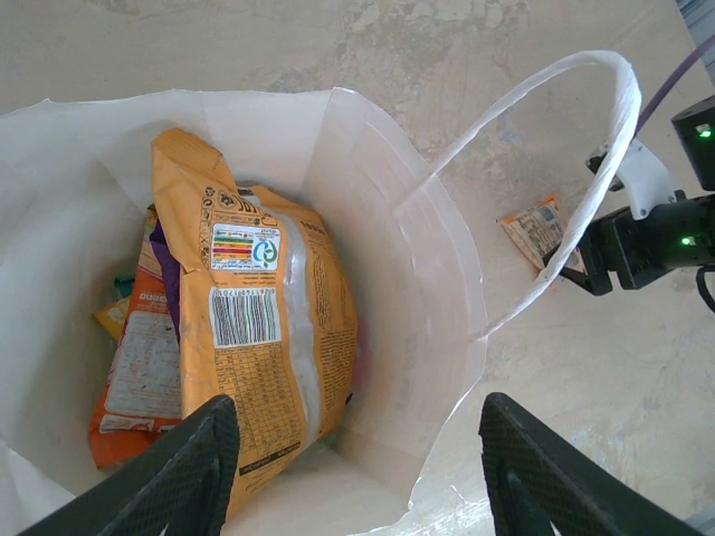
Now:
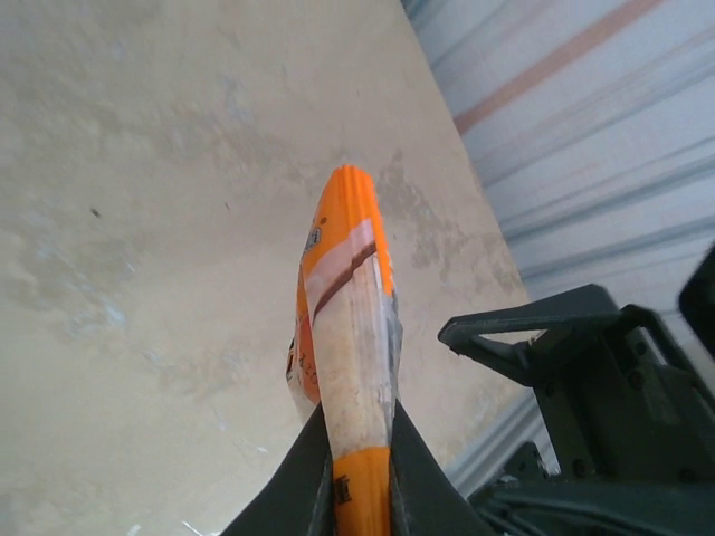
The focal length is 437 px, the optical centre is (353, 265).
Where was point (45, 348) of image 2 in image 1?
hidden
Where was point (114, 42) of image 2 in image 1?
[414, 82]
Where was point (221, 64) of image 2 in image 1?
[495, 91]
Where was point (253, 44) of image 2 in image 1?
[522, 69]
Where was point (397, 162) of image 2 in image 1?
hidden
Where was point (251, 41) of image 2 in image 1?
[521, 67]
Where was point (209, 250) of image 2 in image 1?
[481, 259]
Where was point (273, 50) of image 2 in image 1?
[540, 73]
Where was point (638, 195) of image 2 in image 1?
out of view
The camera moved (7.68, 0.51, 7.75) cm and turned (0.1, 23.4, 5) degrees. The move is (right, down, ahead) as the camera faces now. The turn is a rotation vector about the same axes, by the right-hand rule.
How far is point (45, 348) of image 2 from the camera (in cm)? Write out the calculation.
In image 1: hidden, so can't triangulate
Estimated depth ≈ 32.5 cm
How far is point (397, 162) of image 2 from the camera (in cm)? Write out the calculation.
In image 1: hidden, so can't triangulate
Estimated depth ≈ 60.9 cm
